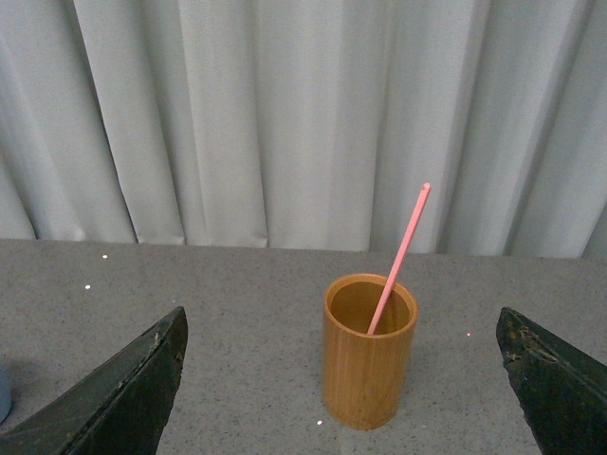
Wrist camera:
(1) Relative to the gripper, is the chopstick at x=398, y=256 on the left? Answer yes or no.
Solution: No
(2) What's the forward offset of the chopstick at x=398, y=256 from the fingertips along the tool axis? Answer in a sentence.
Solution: Along where the gripper points, the separation between its tips and the chopstick at x=398, y=256 is 8 in.
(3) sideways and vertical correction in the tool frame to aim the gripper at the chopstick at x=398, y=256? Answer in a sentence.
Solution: To line the gripper up with the chopstick at x=398, y=256 in its own frame, it should move 3 in right and 5 in down.
